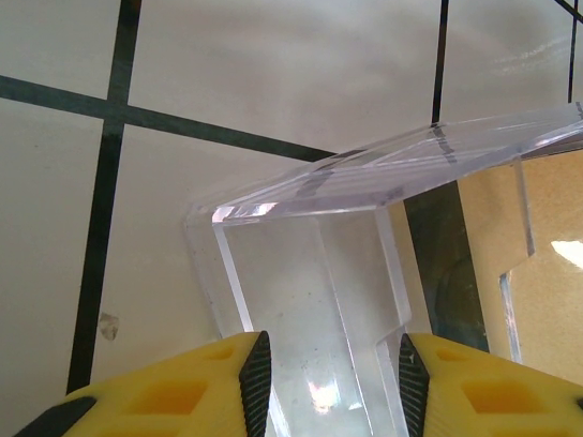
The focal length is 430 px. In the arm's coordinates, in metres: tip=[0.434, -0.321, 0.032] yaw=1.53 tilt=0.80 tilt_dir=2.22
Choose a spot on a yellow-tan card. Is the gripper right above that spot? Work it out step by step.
Yellow-tan card: at (572, 261)
Where the gripper would land: (283, 330)
Offset right in the picture ≈ 0.045 m
Offset up in the picture ≈ 0.020 m
Picture right, in the arm's axes = (cos(yaw), sin(yaw)) = (cos(1.53), sin(1.53)) = (0.041, 0.999)
Picture up, in the arm's axes = (-sin(yaw), cos(yaw)) = (-0.999, 0.041)
Move = offset right × picture right + offset up × picture up = 0.045 × (0.041, 0.999) + 0.020 × (-0.999, 0.041) = (-0.018, 0.046) m
Goal = tip + move = (0.434, -0.321) + (-0.018, 0.046) = (0.416, -0.275) m
Length of the move = √((-0.018)² + 0.046²) = 0.049 m
Lined up (within 0.02 m)? 0.049 ≥ 0.02, so no
